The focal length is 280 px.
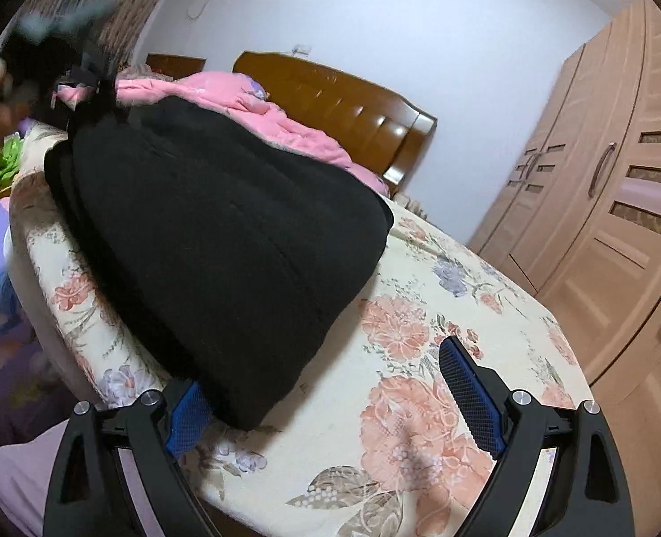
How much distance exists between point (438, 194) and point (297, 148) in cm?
108.9

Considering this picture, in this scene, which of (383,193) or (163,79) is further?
(163,79)

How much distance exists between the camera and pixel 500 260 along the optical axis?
3.361 feet

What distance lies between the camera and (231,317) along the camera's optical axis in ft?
0.280

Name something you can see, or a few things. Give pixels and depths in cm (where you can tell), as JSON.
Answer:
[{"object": "flowered bedsheet", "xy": [426, 329], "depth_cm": 22.2}, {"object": "pink quilt", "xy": [265, 116]}, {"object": "wooden headboard", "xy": [345, 93], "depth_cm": 163.7}, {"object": "black pants", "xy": [221, 249], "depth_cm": 9.5}, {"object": "wardrobe", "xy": [604, 204]}]

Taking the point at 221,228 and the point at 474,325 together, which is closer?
the point at 221,228

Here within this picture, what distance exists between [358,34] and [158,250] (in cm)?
229.5

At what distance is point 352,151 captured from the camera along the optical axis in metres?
1.676

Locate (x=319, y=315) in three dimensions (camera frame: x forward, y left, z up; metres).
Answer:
(0.115, 0.005, -0.020)

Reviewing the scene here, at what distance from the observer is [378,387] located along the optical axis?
0.152 meters

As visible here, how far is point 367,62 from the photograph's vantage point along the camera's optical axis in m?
1.584

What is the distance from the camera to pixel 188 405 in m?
0.069

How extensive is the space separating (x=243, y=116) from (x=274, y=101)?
85.3cm

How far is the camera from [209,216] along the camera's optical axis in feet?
0.328

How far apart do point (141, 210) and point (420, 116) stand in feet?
6.145

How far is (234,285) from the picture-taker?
90mm

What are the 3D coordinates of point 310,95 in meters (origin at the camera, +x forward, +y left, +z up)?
(1.691, 0.150, 1.247)

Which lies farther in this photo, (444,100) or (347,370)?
(444,100)
